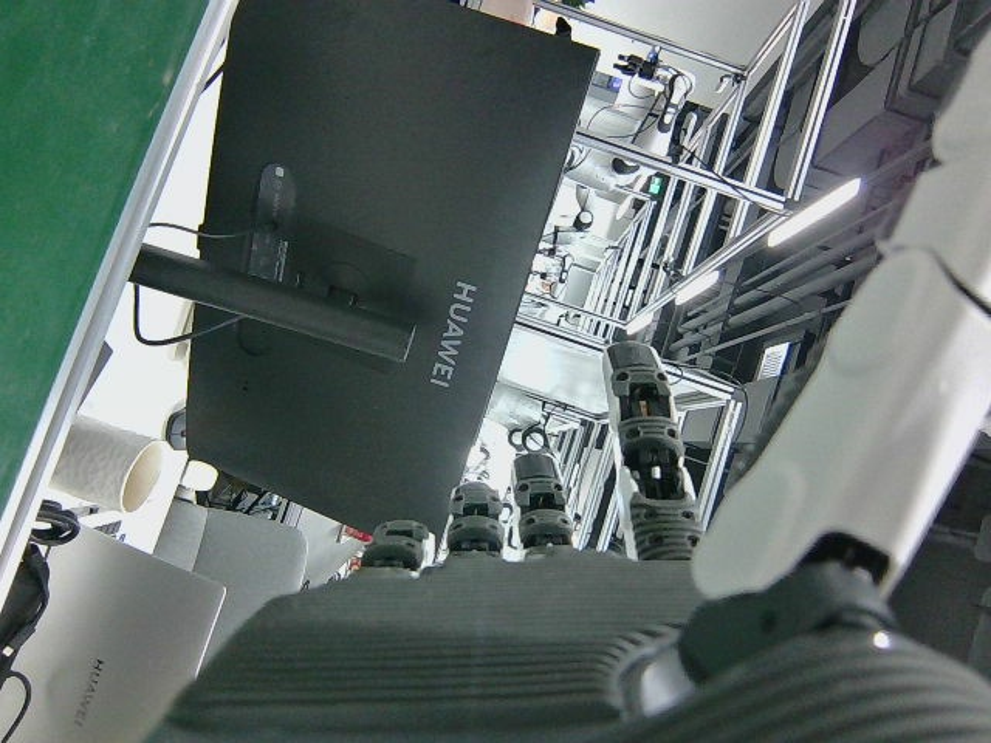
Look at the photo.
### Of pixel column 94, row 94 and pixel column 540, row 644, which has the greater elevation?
pixel column 540, row 644

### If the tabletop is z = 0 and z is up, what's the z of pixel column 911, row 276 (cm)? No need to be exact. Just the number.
17

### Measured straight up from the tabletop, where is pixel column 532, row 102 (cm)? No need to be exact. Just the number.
10

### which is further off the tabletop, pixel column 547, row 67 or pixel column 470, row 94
pixel column 547, row 67

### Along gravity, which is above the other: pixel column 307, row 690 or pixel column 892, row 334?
pixel column 892, row 334

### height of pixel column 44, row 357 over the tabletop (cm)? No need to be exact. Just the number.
0

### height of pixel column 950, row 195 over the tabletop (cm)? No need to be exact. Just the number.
17

